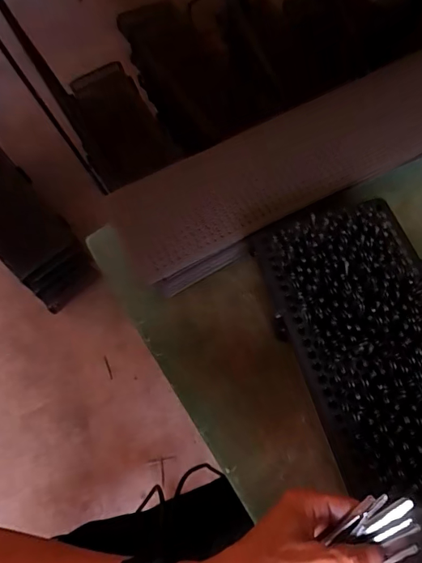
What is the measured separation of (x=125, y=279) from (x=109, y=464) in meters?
0.669

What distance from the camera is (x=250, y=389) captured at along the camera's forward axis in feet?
1.456

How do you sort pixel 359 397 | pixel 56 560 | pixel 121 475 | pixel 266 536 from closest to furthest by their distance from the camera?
pixel 266 536 < pixel 56 560 < pixel 359 397 < pixel 121 475

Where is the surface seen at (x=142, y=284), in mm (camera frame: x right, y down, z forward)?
(-70, 6, 512)

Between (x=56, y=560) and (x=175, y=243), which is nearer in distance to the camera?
(x=56, y=560)

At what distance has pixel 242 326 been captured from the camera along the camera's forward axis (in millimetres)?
485

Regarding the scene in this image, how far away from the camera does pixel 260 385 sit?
446mm

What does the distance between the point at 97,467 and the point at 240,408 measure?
0.721 m

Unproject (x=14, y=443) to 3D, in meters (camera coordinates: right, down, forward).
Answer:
(-0.433, 0.369, 1.090)

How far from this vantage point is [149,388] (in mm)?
1099

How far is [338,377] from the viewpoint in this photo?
362 millimetres

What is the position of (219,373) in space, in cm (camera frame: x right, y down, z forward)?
(1.1, 9.4, 45.8)

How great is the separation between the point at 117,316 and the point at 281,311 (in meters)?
0.815

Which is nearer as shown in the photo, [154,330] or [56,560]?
[56,560]

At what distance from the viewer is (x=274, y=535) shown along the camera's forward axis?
260mm

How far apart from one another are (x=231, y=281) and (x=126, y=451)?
0.679 m

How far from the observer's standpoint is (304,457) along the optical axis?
0.411 meters

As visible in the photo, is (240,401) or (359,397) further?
(240,401)

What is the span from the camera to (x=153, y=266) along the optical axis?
1.680 ft

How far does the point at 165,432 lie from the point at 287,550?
0.828 m

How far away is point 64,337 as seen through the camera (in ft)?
3.859

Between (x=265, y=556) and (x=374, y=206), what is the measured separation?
337 millimetres

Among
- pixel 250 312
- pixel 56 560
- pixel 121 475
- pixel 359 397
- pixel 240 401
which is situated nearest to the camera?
pixel 56 560
